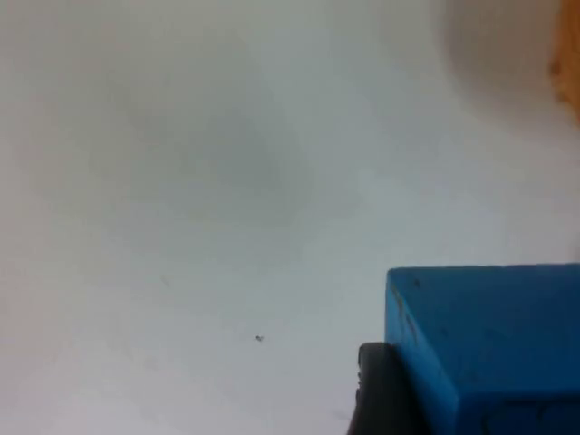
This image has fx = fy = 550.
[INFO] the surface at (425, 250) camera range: 0.275 metres
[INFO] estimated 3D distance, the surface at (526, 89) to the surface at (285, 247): 0.137 metres
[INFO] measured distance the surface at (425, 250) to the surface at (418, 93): 0.076 metres
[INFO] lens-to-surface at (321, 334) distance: 0.276 metres
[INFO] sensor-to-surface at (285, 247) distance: 0.268 metres
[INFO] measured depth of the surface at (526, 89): 0.267 metres
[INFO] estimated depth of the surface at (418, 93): 0.262 metres
